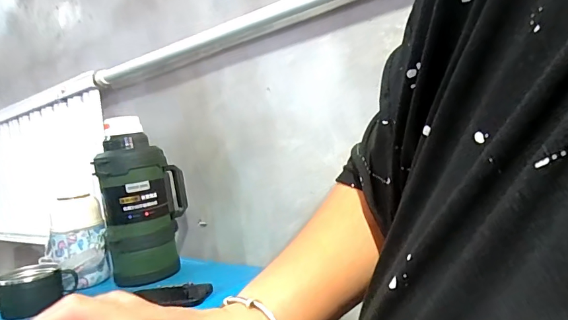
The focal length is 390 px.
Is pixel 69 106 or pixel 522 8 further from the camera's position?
pixel 69 106

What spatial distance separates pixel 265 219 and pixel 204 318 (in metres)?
0.65

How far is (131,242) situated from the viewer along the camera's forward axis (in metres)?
0.85

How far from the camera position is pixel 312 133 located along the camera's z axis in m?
0.81

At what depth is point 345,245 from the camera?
1.027ft

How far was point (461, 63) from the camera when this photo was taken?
17.4cm

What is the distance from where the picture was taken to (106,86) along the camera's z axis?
124.5cm

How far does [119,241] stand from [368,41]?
0.65 metres

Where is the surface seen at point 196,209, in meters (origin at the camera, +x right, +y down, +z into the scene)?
(-0.229, 0.131, 1.035)

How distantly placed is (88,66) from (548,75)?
1.77 m

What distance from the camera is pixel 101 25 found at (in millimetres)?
1462

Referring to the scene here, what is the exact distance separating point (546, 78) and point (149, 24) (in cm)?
126.8

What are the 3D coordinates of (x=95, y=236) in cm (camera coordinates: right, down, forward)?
(-42.8, 17.3, 89.6)

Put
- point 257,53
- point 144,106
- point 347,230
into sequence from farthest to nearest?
point 144,106 > point 257,53 > point 347,230

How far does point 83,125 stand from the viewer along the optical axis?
4.743 feet

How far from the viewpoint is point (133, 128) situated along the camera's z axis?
2.949 ft

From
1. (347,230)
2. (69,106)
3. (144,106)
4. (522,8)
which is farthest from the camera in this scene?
(69,106)

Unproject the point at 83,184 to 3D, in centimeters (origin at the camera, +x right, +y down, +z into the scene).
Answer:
(-80.2, 9.9, 158.1)

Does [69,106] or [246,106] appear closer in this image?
[246,106]

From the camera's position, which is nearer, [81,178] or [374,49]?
[374,49]

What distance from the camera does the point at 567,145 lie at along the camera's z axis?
124 millimetres

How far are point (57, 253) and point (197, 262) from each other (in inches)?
12.01

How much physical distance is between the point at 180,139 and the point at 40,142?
0.98m
